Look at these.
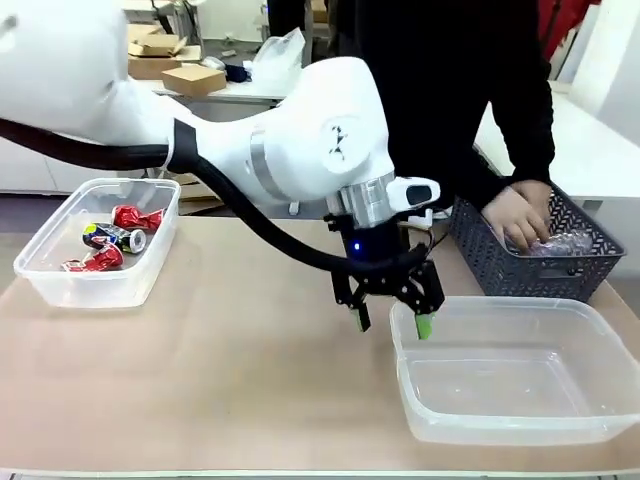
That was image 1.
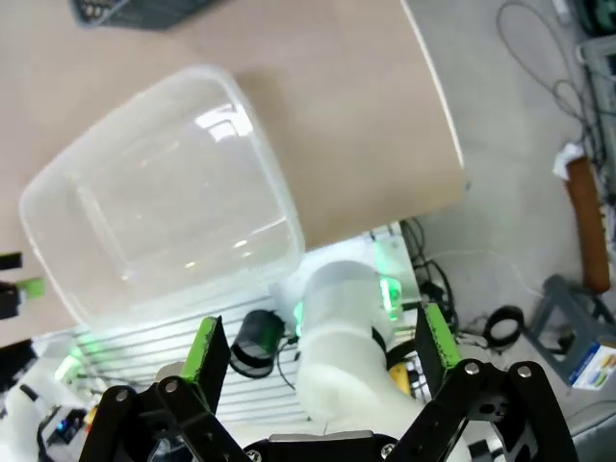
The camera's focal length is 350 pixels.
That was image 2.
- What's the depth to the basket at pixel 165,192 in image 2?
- about 408 mm
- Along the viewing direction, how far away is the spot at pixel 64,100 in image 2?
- about 374 mm
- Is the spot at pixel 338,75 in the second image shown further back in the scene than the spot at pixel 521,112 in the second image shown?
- nope
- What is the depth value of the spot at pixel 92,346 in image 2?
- about 736 mm
